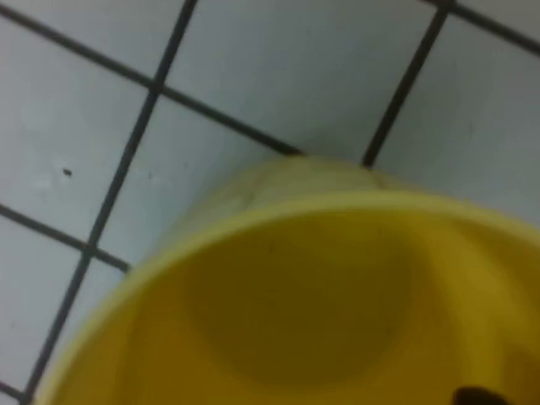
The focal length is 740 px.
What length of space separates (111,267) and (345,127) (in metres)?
0.07

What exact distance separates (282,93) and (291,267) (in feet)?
0.14

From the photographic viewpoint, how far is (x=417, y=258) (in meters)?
0.16

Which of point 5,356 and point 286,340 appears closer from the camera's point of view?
point 286,340

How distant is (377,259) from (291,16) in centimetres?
6.0

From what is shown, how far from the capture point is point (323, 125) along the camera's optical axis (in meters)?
0.18

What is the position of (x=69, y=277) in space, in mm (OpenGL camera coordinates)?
(-51, -19, -186)

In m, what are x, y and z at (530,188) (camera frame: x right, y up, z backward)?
(0.062, 0.003, -0.182)

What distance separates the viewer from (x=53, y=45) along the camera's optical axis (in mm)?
179

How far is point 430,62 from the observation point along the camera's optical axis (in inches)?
7.04

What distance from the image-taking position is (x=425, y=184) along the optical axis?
0.598 feet

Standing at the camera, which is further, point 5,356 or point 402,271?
point 5,356

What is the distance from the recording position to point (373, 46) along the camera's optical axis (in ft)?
0.58

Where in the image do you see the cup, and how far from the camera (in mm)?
(286, 340), 168 mm

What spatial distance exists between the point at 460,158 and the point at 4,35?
0.369ft

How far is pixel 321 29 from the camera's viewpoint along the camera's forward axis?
0.18 metres

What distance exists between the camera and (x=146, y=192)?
0.18 m
